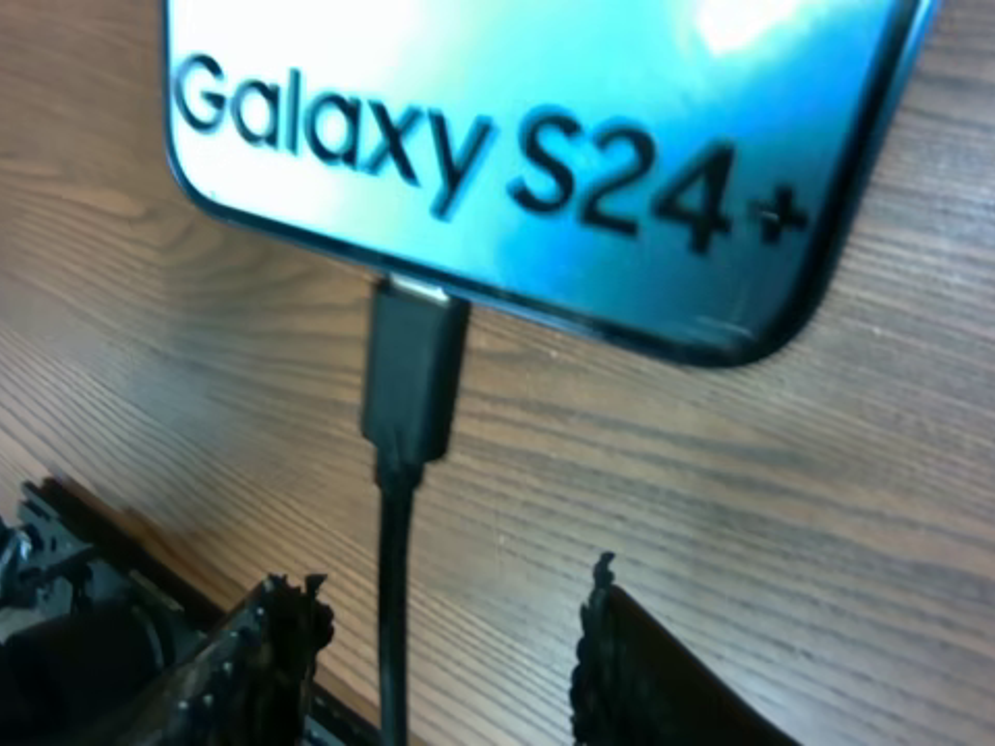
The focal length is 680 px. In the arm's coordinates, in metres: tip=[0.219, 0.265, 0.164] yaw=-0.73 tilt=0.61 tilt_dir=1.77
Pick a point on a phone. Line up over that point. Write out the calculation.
Phone: at (697, 127)
Spot straight below the gripper: (687, 434)
Error right in the picture ≈ 0.034 m
Error up in the picture ≈ 0.058 m
Picture right, in the arm's axes = (cos(yaw), sin(yaw)) = (cos(-0.73), sin(-0.73)) = (0.745, -0.667)
Picture up, in the arm's axes = (-sin(yaw), cos(yaw)) = (0.667, 0.745)
Move = error right × picture right + error up × picture up = 0.034 × (0.745, -0.667) + 0.058 × (0.667, 0.745) = (0.064, 0.021) m
Target = tip + move = (0.219, 0.265) + (0.064, 0.021) = (0.283, 0.286) m
Distance to move = √(0.064² + 0.021²) = 0.067 m
Lined up before moving (within 0.02 m)? 0.067 ≥ 0.02, so no
